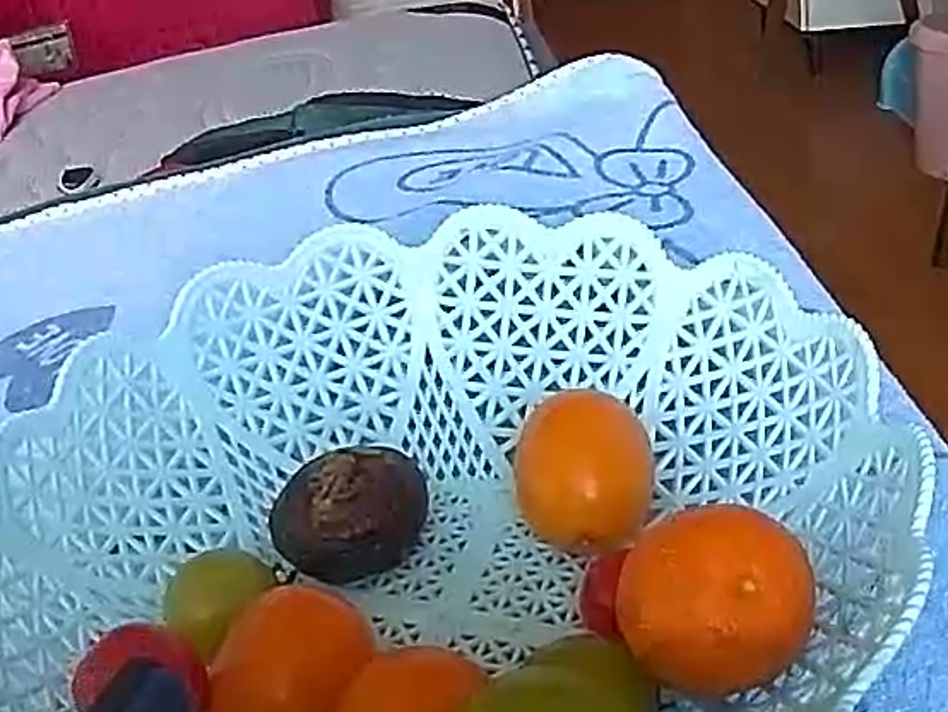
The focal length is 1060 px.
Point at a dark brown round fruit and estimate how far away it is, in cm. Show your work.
Position in the image: (348, 516)
Opposite edges: (271, 516), (426, 516)
Span in pixels = 426 - 271 = 155 px
Actual span ≈ 3.9 cm
Depth = focal length * actual span / span in pixels = 1060 * 3.9 / 155 = 26.7 cm
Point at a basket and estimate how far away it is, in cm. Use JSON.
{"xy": [158, 452], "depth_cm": 26.4}
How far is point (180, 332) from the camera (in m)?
0.276
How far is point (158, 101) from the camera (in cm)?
184.0
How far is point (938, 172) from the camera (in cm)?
213.4
